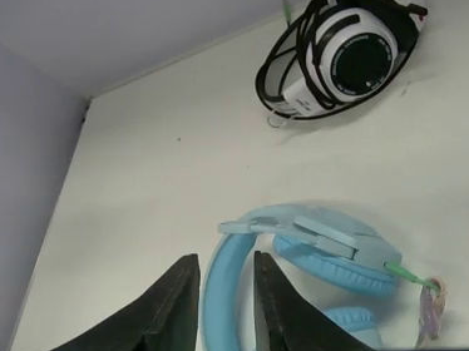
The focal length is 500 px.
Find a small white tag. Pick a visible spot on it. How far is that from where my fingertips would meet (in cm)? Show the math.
Where the fingertips would meet: pixel (225, 263), depth ≈ 14.9 cm
Small white tag: pixel (297, 95), depth ≈ 53.3 cm
Ahead = object depth - fingertip depth = 53.3 - 14.9 = 38.4 cm
Right of the fingertips ≈ 6.4 cm
Down from the fingertips ≈ -13.0 cm
Total distance = sqrt(ahead^2 + right^2 + down^2) = sqrt(38.4^2 + 6.4^2 + (-13.0)^2) = 41.0 cm
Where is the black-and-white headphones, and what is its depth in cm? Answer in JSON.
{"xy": [354, 38], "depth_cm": 47.6}
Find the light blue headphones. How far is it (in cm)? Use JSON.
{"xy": [334, 246], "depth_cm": 39.4}
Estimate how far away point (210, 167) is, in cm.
66.2
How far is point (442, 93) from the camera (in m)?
0.486
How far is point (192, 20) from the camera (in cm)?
77.4
